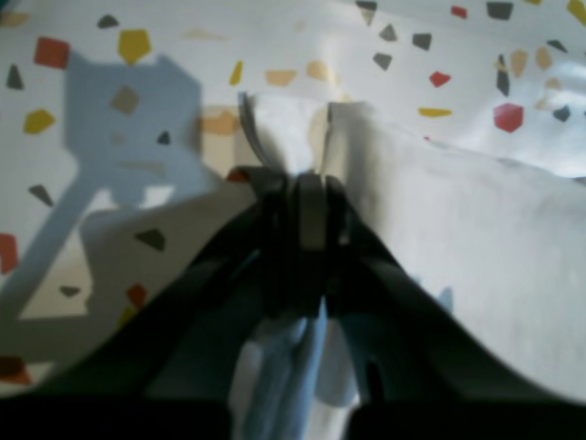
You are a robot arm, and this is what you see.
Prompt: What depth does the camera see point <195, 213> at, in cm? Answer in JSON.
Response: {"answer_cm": 13.0}

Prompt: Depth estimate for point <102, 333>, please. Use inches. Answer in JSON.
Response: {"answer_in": 4.8}

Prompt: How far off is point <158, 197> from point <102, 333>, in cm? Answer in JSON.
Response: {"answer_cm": 5.3}

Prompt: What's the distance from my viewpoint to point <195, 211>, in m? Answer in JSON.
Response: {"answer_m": 0.130}

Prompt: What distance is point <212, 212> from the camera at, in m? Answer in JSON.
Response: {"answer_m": 0.131}

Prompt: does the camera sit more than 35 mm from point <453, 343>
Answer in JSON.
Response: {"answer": true}

